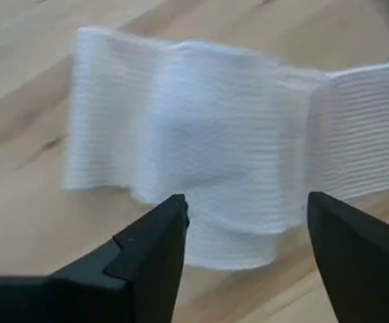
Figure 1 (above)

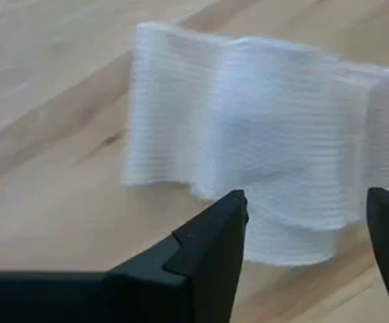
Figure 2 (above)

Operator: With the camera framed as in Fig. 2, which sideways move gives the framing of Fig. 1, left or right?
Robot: right
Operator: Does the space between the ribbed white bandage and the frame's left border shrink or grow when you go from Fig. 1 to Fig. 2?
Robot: grow
